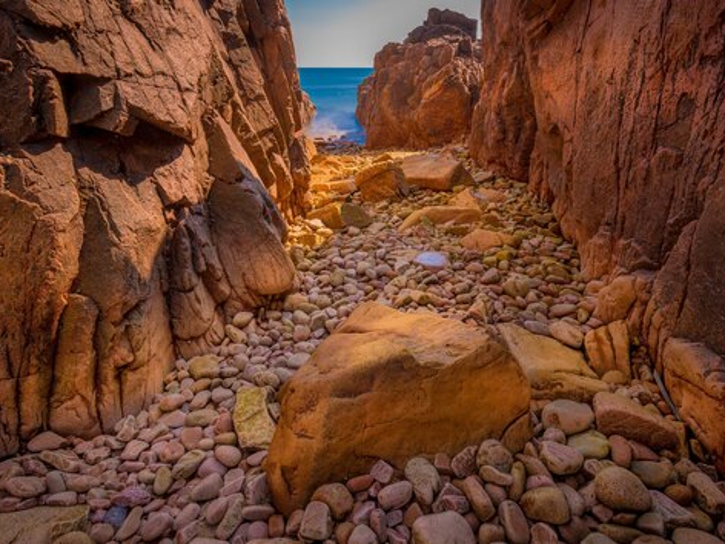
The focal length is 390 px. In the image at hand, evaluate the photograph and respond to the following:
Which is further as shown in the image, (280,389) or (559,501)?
(280,389)

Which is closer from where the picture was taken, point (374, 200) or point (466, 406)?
point (466, 406)

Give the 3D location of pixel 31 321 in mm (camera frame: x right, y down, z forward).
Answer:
(-1942, 296, 2501)

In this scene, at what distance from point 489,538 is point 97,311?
2605 millimetres

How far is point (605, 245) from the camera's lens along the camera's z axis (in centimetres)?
346

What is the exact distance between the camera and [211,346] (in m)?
3.42

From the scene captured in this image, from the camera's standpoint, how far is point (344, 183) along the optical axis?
8.18 meters

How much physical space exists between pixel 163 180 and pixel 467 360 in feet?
9.10

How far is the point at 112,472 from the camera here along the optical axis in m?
2.41

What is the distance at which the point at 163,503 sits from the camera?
87.9 inches

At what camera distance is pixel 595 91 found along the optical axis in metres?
3.89

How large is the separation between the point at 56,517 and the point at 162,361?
115 cm

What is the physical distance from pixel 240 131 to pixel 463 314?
3458 mm

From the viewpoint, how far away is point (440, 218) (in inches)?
229

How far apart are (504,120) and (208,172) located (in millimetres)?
5717

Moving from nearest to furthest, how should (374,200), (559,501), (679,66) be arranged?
(559,501)
(679,66)
(374,200)

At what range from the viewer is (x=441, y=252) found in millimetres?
4771

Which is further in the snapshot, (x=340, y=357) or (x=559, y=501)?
(x=340, y=357)

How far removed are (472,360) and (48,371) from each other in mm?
2561

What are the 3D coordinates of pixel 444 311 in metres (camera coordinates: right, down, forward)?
(0.78, 0.36, 3.61)

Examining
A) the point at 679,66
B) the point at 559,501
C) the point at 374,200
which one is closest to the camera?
the point at 559,501

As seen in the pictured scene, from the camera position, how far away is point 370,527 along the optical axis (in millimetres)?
1868

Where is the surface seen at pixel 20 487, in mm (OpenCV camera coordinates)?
(-1797, 1145, 2246)
